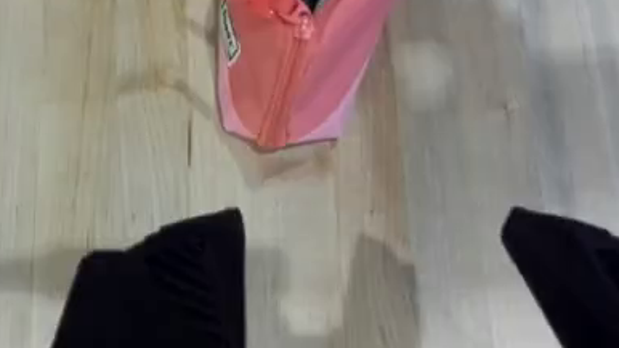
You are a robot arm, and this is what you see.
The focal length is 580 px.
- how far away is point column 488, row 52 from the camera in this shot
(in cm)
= 42
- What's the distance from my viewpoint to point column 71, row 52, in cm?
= 36
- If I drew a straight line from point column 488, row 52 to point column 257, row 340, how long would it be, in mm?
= 248
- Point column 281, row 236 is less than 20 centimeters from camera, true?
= no
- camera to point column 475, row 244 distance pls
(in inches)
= 15
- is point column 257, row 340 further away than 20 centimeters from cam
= yes
